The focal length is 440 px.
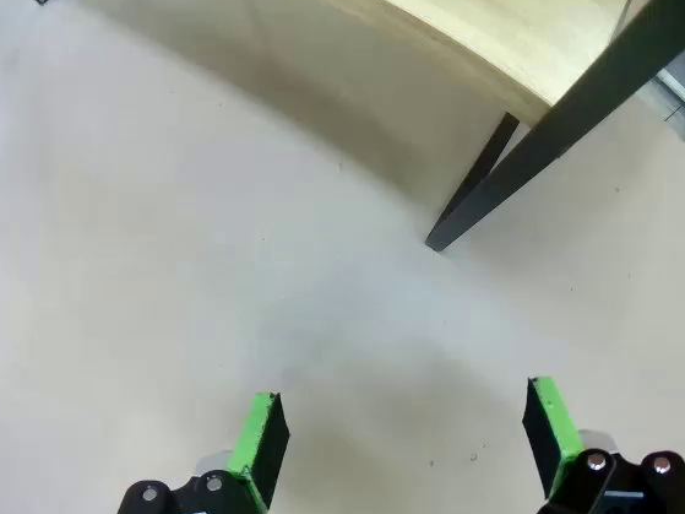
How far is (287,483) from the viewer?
0.233 metres

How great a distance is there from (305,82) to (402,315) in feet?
0.532

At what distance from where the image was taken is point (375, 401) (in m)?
0.243

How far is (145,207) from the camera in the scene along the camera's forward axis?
259 millimetres

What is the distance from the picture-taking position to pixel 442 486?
23.4 centimetres

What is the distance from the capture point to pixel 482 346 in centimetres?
24.9

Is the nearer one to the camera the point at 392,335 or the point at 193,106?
the point at 392,335

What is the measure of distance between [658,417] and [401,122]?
27.6 centimetres

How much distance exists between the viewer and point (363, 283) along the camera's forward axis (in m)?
0.254

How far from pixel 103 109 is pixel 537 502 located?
39.6 cm

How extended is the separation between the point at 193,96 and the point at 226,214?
8.9 centimetres

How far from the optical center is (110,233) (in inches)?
10.06

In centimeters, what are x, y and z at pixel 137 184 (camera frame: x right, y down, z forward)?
(-13.2, -4.7, 26.2)

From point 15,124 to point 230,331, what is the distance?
0.244 meters

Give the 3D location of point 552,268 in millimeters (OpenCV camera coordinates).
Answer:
(133, 6, 259)

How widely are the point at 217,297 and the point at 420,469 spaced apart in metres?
0.157

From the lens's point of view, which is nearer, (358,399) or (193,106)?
(358,399)

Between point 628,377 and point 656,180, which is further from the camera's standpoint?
point 656,180

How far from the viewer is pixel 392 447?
23.8 centimetres

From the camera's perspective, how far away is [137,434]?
0.235 metres

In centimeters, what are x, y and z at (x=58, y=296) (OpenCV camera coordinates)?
(-18.7, 2.4, 24.8)
